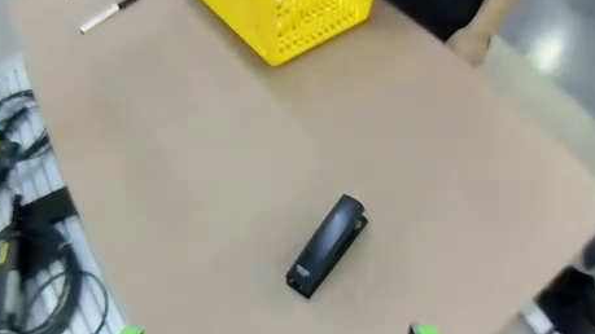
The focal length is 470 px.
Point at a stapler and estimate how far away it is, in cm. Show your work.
Pixel: (326, 245)
Edge pixels: (294, 289), (360, 202)
Size in the image = √((360 − 294)² + (289 − 202)²) = 109 px
Actual size ≈ 11.8 cm
Distance = focal length × actual size / size in the image = 470 × 11.8 / 109 = 50.9 cm
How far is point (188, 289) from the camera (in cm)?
54.0
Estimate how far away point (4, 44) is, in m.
2.348
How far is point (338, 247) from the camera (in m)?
0.510
